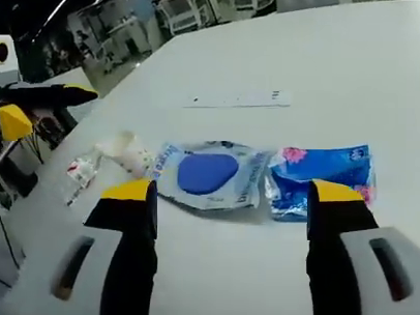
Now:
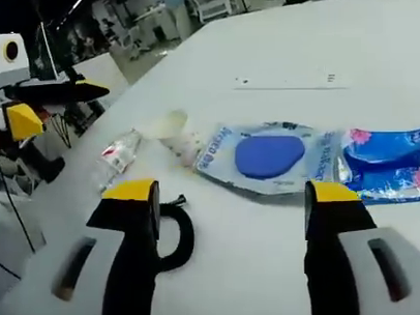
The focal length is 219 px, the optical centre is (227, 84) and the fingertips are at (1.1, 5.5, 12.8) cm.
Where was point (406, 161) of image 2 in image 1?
[338, 180]
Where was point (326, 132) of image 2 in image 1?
[258, 151]
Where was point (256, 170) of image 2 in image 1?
[193, 186]
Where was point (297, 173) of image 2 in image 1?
[228, 190]
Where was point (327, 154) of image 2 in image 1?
[255, 174]
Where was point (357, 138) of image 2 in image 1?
[290, 156]
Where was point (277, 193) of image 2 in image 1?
[209, 208]
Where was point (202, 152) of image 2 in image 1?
[150, 169]
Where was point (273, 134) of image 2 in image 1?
[212, 152]
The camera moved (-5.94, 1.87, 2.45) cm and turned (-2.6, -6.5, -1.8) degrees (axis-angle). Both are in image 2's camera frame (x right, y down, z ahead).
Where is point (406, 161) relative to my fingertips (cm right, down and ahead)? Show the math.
Same point in image 1: (338, 180)
Lens distortion: too large to triangulate
Estimated depth ≈ 18.5 cm
Right of the camera ≈ 21.4 cm
Down from the camera ≈ 9.3 cm
Offset = (right, down, depth) − fingertips = (21.4, 9.3, 18.5) − (1.1, 5.5, 12.8) = (20.3, 3.8, 5.7) cm
Between the fingers? no
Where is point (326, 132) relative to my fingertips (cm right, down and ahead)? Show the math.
Same point in image 1: (258, 151)
Lens distortion: too large to triangulate
Estimated depth ≈ 27.3 cm
Right of the camera ≈ 13.5 cm
Down from the camera ≈ 6.6 cm
Offset = (right, down, depth) − fingertips = (13.5, 6.6, 27.3) − (1.1, 5.5, 12.8) = (12.4, 1.1, 14.5) cm
Between the fingers? no
